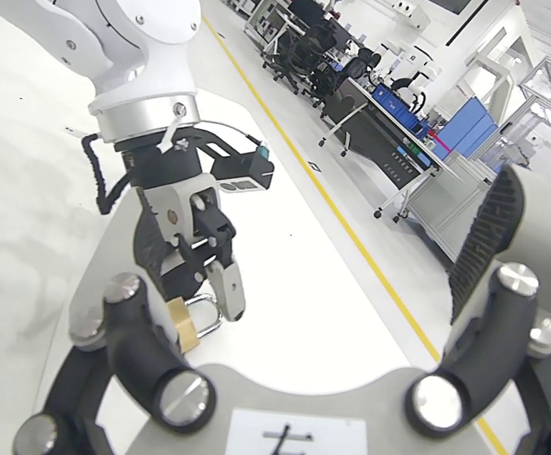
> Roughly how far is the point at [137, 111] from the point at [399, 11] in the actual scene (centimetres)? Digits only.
717.6
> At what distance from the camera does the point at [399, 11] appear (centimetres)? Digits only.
571.1
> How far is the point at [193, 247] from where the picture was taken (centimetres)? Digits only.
29.1
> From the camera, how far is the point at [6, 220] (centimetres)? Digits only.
29.7
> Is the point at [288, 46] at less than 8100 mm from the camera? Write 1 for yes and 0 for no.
1
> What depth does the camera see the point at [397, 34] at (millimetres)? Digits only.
5937
